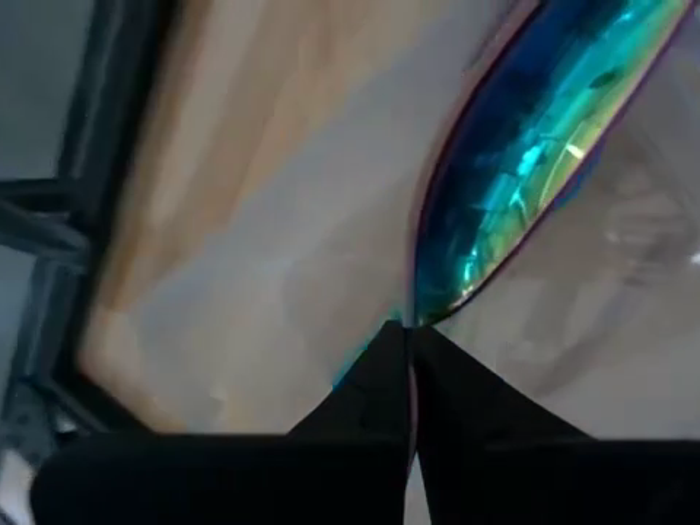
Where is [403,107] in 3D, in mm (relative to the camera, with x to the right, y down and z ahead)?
(23, -67, 202)

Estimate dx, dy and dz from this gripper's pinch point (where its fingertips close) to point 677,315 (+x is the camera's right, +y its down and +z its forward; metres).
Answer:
(0.111, 0.000, 0.066)

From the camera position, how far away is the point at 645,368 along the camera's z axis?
0.182 metres

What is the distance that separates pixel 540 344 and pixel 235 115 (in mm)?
179

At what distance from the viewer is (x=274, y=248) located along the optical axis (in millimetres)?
242

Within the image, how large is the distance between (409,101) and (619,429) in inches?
6.47

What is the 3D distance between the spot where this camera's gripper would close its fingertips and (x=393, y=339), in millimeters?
18

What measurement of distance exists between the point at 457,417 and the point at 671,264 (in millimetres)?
153

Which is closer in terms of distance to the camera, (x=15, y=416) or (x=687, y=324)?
(x=687, y=324)

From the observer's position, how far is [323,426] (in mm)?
61

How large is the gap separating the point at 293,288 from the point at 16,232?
0.521 ft

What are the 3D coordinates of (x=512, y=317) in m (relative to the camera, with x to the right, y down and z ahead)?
(0.070, 0.024, 0.200)

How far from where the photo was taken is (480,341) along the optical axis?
0.683ft

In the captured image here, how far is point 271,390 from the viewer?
0.261m

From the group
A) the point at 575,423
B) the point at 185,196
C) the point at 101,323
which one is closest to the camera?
the point at 575,423

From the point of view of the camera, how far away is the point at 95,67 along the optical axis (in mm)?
247

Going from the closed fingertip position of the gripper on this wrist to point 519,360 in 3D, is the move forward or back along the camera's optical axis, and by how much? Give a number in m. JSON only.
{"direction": "forward", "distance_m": 0.094}

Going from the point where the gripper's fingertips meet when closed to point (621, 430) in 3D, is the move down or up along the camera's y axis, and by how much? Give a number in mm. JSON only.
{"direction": "down", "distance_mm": 50}

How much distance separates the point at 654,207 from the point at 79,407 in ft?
1.094

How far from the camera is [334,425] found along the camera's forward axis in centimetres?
6.1

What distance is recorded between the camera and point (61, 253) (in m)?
0.265

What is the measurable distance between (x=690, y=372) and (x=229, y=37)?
0.815ft

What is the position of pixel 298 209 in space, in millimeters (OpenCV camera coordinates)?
(-25, -26, 232)

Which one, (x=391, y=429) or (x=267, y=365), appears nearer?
(x=391, y=429)

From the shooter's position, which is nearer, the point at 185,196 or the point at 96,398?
the point at 185,196

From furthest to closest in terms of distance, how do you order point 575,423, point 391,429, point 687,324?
point 575,423 > point 687,324 > point 391,429

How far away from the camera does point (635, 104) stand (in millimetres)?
168
